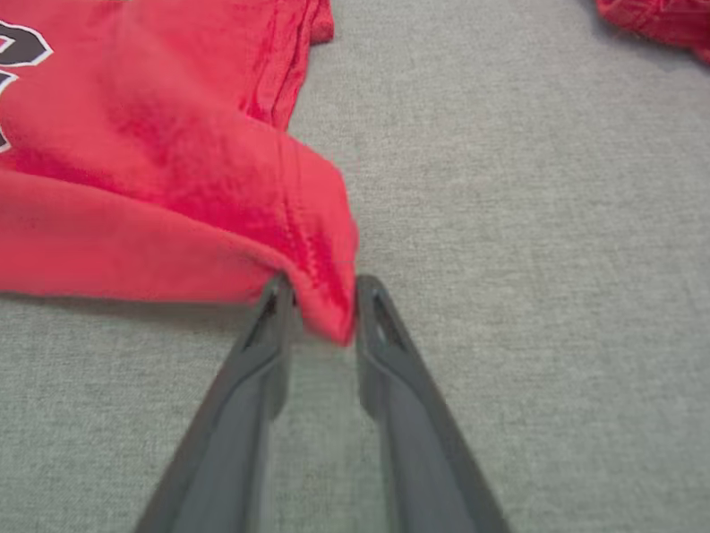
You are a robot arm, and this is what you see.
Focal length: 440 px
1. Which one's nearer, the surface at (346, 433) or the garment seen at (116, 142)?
The surface at (346, 433).
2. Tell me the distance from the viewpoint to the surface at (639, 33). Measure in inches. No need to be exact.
8 inches.
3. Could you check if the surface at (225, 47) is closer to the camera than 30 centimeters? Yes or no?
Yes.
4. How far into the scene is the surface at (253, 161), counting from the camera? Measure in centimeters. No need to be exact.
13 centimeters.
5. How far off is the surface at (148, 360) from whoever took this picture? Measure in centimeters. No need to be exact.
14 centimeters.
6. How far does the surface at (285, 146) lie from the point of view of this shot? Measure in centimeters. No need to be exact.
13 centimeters.
